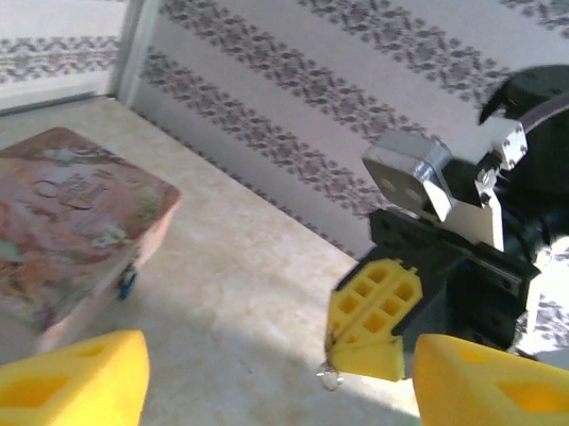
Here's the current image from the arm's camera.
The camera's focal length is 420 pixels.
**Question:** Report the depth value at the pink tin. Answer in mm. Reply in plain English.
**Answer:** I'd estimate 377 mm.

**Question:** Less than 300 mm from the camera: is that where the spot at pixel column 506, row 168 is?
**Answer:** yep

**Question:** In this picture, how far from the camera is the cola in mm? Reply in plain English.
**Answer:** This photo doesn't show any cola.

